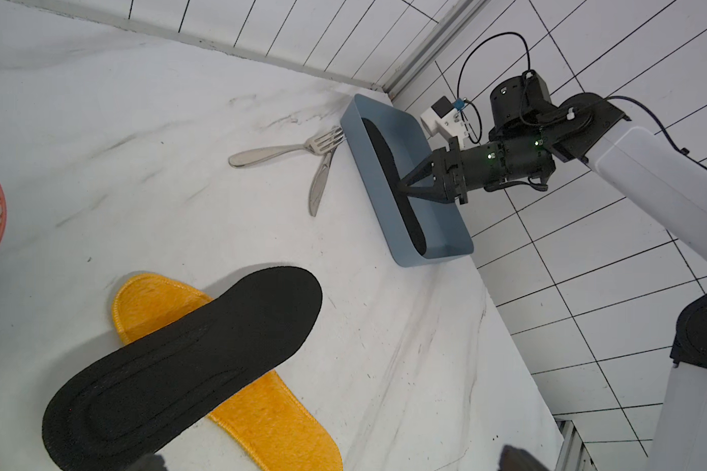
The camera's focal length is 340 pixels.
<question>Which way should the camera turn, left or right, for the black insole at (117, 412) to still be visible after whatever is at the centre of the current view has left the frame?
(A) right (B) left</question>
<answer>B</answer>
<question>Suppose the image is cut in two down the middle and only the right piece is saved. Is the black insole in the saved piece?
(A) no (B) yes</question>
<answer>A</answer>
